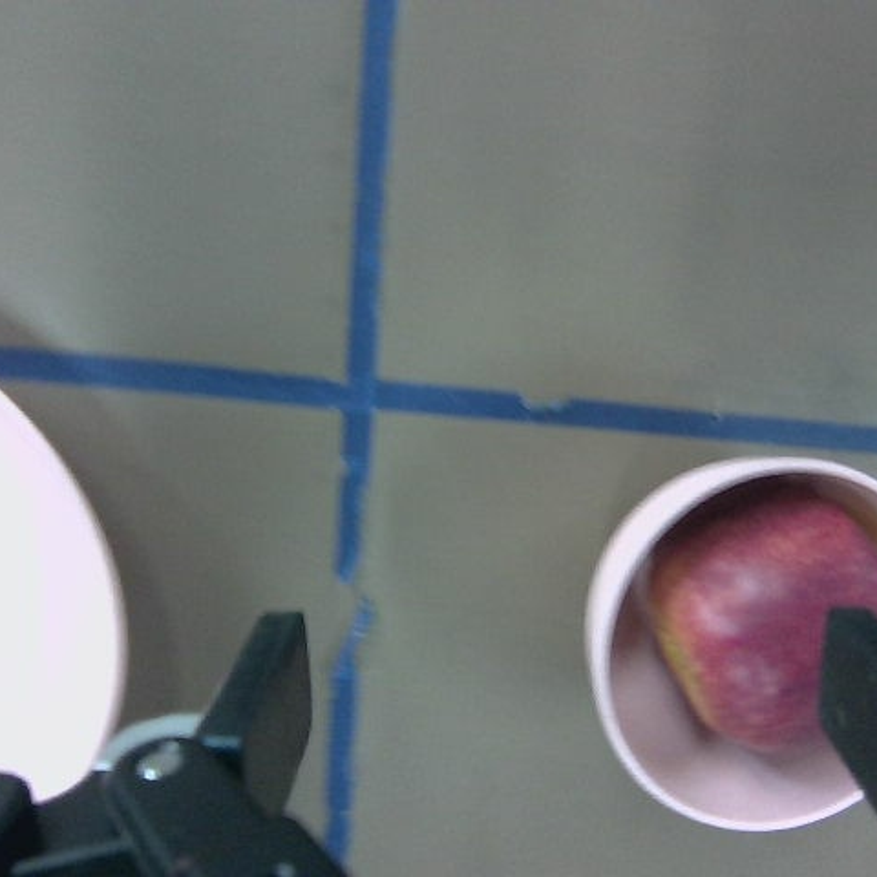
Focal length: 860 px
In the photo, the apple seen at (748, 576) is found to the right of the gripper.
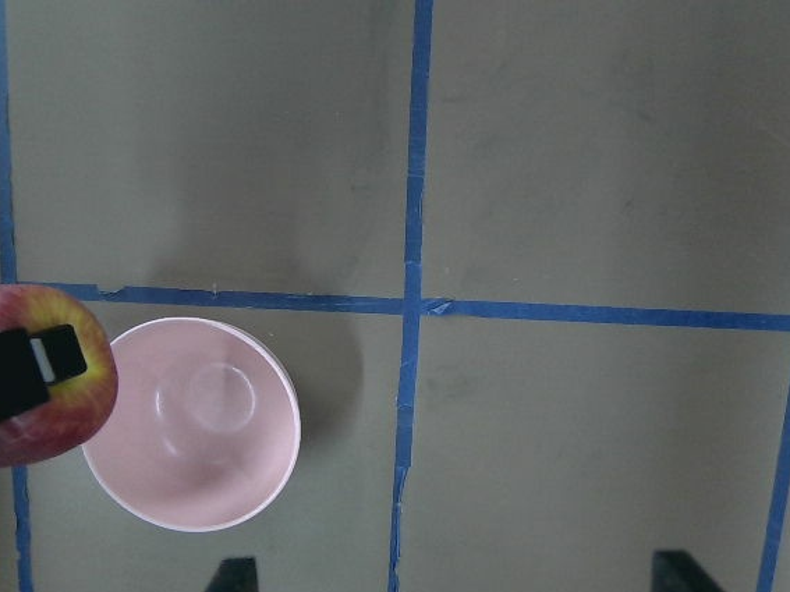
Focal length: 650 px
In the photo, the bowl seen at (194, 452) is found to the left of the gripper.
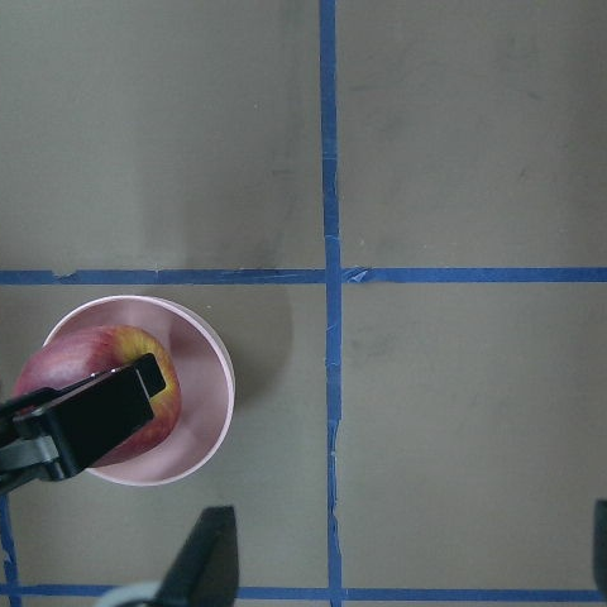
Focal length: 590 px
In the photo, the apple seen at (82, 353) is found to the left of the gripper.
